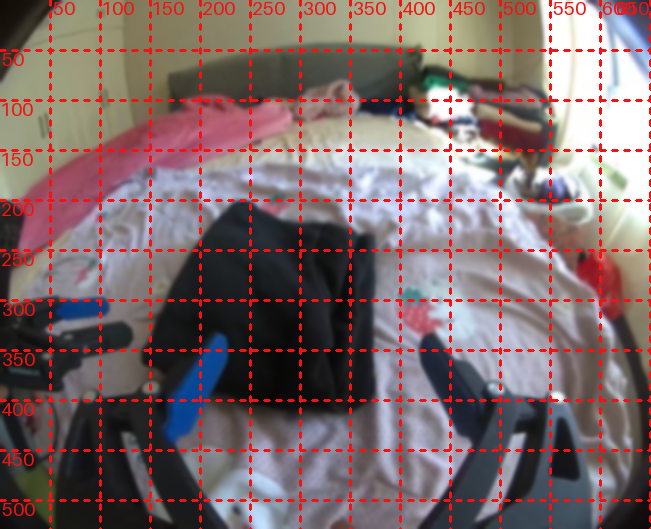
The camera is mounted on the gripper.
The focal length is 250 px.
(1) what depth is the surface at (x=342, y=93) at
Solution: 132.0cm
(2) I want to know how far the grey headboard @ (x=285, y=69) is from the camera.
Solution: 146.5cm
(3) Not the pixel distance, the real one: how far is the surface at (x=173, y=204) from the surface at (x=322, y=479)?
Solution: 52.6cm
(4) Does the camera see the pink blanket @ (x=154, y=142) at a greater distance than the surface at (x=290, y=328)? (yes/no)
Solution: Yes
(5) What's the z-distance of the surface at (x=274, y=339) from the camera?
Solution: 17.4cm
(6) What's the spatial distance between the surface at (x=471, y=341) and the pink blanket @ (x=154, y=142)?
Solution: 107.0cm
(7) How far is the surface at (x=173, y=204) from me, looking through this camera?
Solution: 44.4cm
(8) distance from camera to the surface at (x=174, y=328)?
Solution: 17.3cm
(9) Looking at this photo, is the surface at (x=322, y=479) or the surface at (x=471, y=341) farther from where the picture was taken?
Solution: The surface at (x=471, y=341)
